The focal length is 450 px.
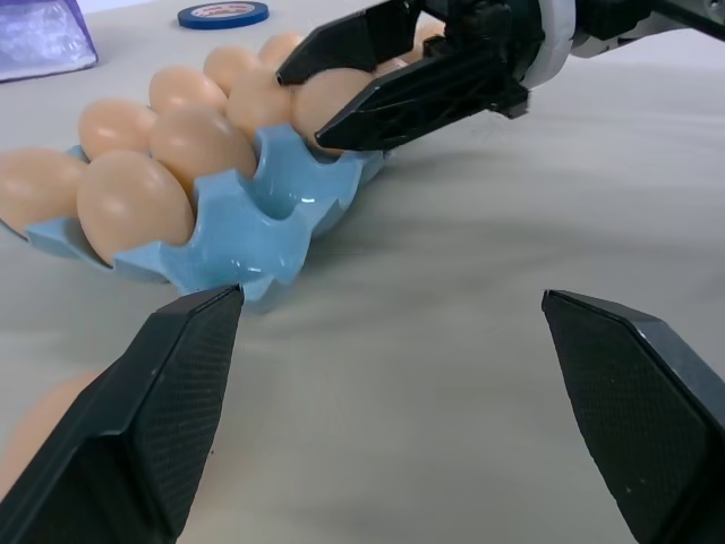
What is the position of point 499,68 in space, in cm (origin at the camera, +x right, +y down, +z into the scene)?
(5.4, -8.0, 17.4)

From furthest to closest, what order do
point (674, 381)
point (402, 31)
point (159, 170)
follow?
1. point (402, 31)
2. point (159, 170)
3. point (674, 381)

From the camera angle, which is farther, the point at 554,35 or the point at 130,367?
the point at 554,35

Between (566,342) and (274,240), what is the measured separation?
0.119m

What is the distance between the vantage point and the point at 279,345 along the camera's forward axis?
174 mm

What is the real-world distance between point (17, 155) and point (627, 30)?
26.6 centimetres

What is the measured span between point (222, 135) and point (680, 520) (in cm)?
19.7

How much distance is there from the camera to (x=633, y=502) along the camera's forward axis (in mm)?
70

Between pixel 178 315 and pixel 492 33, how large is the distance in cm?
16.5

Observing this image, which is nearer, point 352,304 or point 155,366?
point 155,366

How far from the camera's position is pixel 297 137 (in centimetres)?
21.2

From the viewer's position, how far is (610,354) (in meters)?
0.077

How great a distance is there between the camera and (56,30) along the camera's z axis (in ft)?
1.373

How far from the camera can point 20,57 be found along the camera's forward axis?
1.356 ft

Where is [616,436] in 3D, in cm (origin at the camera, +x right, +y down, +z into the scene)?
(4.3, 2.8, 7.5)

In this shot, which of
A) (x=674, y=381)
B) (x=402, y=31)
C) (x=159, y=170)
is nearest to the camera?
(x=674, y=381)

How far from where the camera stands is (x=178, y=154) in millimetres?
193

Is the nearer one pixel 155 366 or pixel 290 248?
pixel 155 366

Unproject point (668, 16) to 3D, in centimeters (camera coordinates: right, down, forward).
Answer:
(12.3, -10.3, 17.6)

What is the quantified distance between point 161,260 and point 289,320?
5.5 cm

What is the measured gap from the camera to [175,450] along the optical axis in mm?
66

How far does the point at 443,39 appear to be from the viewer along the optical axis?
0.198 m

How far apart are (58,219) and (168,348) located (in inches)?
5.62
